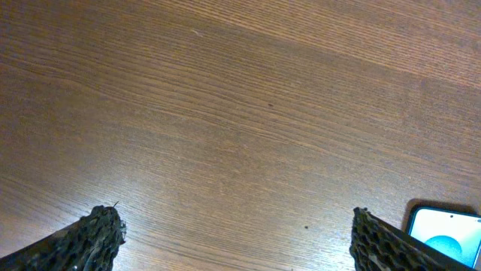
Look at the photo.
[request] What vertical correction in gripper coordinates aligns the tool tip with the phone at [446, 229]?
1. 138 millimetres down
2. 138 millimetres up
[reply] 1.
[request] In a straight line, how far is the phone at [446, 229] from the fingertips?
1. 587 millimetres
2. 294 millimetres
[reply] 2.
